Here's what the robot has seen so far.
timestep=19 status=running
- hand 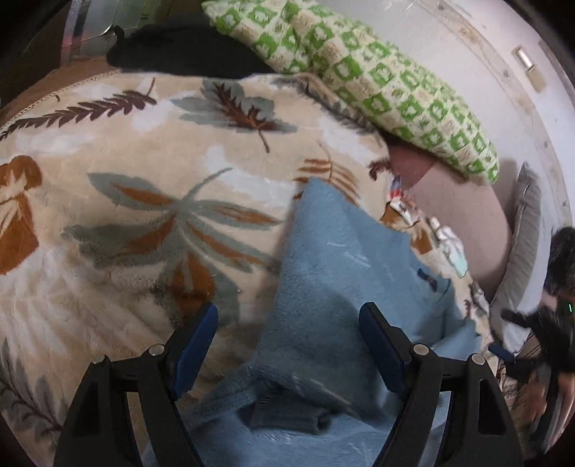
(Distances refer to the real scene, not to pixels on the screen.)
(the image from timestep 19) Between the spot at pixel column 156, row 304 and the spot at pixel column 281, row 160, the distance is 197 millimetres.
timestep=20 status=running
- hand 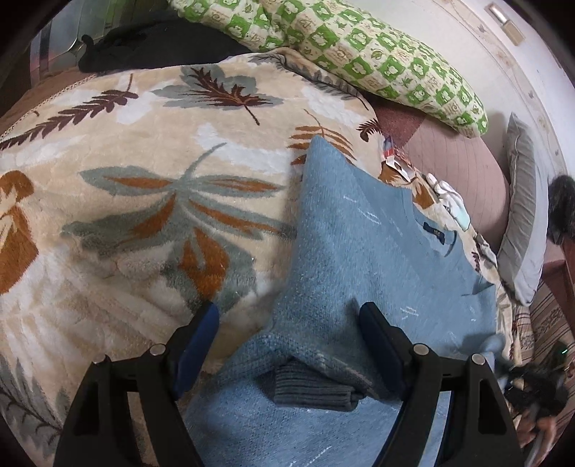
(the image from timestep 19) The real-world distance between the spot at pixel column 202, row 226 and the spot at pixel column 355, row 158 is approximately 292 millimetres.
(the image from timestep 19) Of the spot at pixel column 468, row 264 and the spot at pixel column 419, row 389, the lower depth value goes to the spot at pixel column 419, row 389.
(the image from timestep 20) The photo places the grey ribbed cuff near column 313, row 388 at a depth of 87 millimetres.
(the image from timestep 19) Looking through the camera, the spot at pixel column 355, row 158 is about 343 millimetres away.
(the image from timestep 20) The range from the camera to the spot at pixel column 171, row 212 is 135 millimetres.
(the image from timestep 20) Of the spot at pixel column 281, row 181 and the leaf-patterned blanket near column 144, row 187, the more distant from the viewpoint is the spot at pixel column 281, row 181.
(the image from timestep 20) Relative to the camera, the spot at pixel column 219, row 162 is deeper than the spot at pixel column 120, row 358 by 94 millimetres.
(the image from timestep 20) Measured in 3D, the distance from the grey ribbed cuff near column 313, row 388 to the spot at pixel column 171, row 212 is 136 millimetres.
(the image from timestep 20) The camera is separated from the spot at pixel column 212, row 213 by 149 millimetres.
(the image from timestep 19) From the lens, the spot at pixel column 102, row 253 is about 105 millimetres away.
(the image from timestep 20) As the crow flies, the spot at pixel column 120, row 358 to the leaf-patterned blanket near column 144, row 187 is 116 millimetres.
